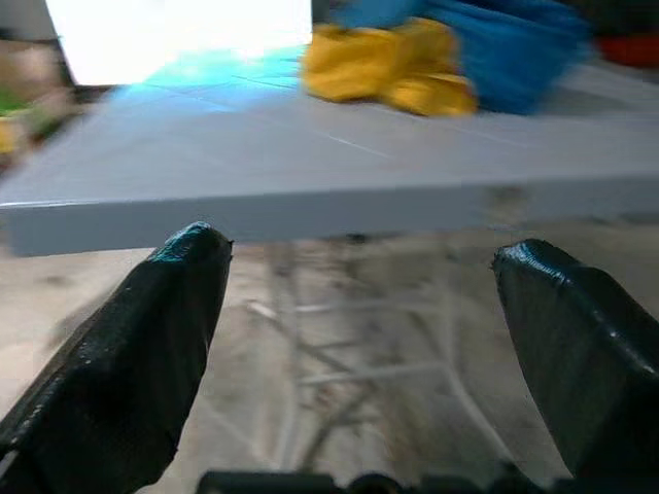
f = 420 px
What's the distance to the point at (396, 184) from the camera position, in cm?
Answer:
The depth is 36.4 cm.
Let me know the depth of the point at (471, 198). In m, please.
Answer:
It's roughly 0.365 m from the lens.
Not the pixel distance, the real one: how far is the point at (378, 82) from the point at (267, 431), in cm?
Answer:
About 80.3 cm, straight-line.
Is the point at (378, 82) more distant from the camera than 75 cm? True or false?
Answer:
False.
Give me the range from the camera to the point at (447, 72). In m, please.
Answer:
0.475 m.
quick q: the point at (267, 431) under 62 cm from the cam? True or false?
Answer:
False.
